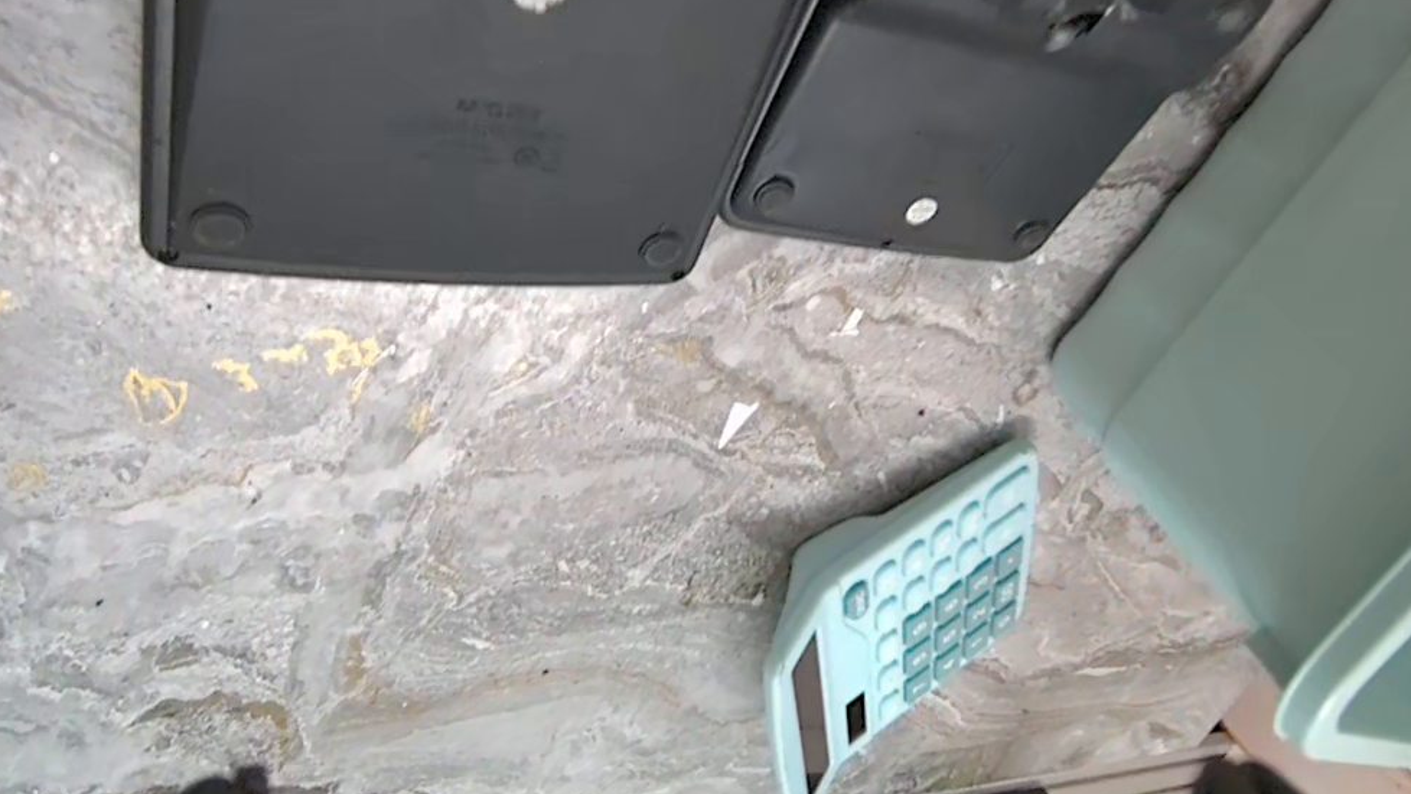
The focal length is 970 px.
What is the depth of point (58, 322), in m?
0.214
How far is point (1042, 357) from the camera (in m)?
0.377
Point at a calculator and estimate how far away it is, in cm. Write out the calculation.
Pixel: (902, 604)
Edges: (769, 719), (1036, 460)
Span in the image = √((1036 - 769)² + (719 - 460)²) = 372 px
True span ≈ 14.0 cm
Distance = focal length × true span / span in the image = 970 × 14.0 / 372 = 36.5 cm
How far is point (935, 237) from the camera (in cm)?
29.2
